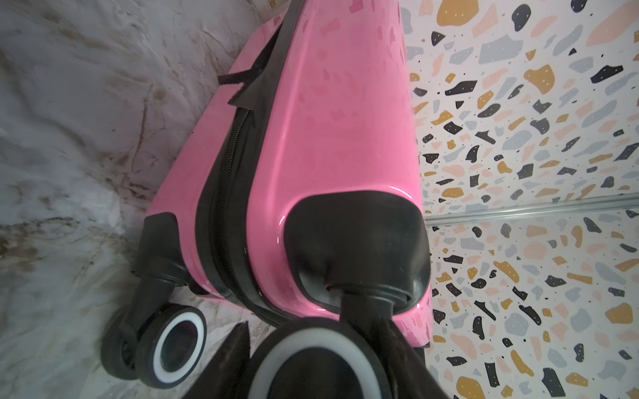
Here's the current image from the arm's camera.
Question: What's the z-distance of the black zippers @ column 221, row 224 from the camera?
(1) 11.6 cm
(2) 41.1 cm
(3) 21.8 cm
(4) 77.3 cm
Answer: 1

